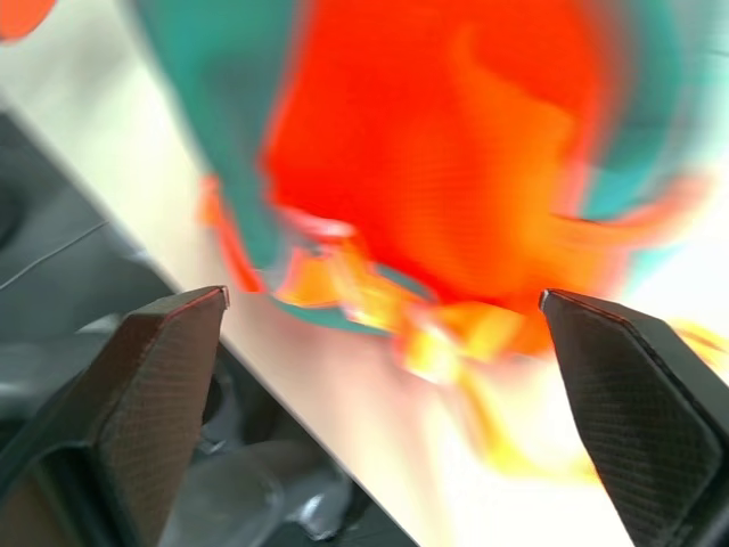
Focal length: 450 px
d_depth(point (578, 378), point (665, 467)) (metres):
0.026
point (663, 454) distance to camera (metres):
0.063
lens-to-point (612, 336) distance (metres):
0.076
camera-to-point (625, 313) distance (metres):
0.077
point (619, 393) observed depth (metres):
0.073
